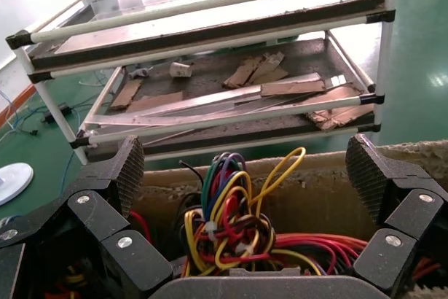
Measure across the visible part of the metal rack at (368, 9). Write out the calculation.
Real size: about 107.9 cm
Edges: (28, 74), (391, 31)
Size in pixels = sqrt((391 - 28)^2 + (74 - 31)^2) = 366 px
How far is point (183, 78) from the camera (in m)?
1.54
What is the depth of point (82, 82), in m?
2.88
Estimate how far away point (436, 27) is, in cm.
244.1
